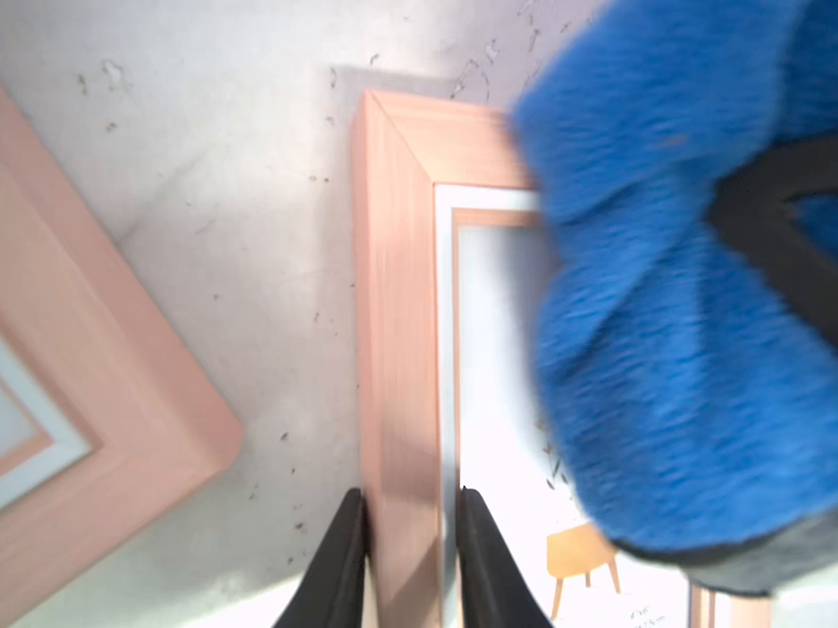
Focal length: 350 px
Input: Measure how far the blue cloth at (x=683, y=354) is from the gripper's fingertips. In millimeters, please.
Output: 73 millimetres.
